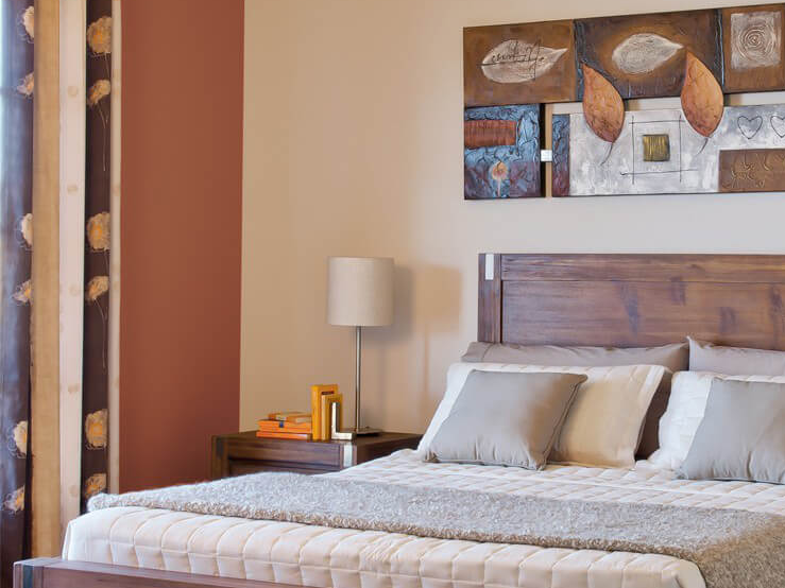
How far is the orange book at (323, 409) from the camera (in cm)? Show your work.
Edge pixels: (325, 384), (325, 441)
Real span ≈ 21.4 cm
Span in pixels = 441 − 384 = 57 px
Focal length ≈ 1310 px
Depth = focal length × real span / span in pixels = 1310 × 21.4 / 57 = 491.8 cm
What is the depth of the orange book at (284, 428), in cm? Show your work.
Edge pixels: (258, 426), (311, 428)
Real span ≈ 20.5 cm
Span in pixels = √((311 − 258)² + (428 − 426)²) = 53 px
Depth = focal length × real span / span in pixels = 1310 × 20.5 / 53 = 506.7 cm
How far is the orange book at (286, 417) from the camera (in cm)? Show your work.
Edge pixels: (267, 417), (311, 418)
Real span ≈ 16.9 cm
Span in pixels = √((311 − 267)² + (418 − 417)²) = 44 px
Depth = focal length × real span / span in pixels = 1310 × 16.9 / 44 = 503.2 cm
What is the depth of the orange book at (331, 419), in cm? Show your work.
Edge pixels: (331, 393), (331, 439)
Real span ≈ 17.2 cm
Span in pixels = 439 − 393 = 46 px
Depth = focal length × real span / span in pixels = 1310 × 17.2 / 46 = 489.8 cm
